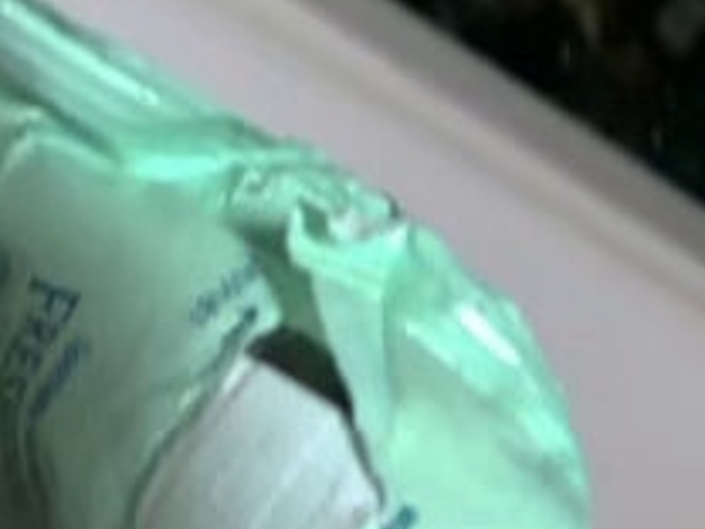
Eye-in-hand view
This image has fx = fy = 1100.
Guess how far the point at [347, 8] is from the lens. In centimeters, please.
around 46.6 cm
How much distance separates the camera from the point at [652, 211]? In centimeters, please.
around 54.1 cm
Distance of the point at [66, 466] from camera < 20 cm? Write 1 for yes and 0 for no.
1
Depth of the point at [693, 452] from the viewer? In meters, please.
around 0.610 m
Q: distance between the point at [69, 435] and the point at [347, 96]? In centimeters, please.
around 40.0 cm
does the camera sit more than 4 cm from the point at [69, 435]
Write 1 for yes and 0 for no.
1
